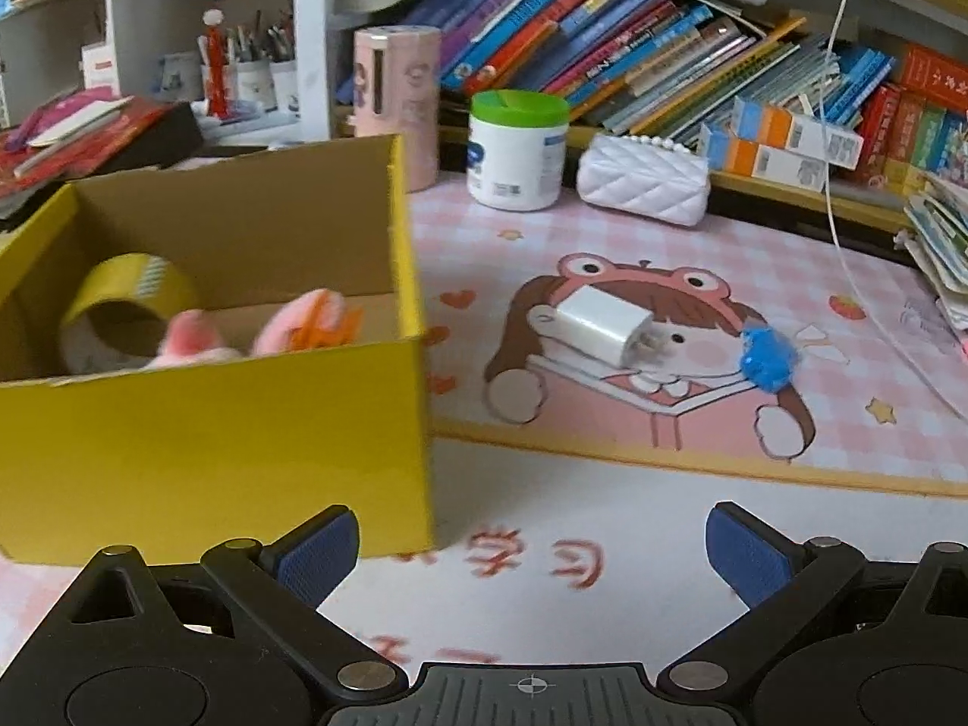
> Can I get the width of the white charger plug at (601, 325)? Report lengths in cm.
5.6cm
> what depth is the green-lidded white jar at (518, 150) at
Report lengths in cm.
47.2cm
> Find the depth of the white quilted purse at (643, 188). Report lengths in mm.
498mm
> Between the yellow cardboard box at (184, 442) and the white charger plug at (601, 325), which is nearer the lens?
the yellow cardboard box
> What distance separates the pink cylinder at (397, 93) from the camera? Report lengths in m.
0.464m
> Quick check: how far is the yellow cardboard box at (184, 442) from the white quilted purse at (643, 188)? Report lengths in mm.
443mm
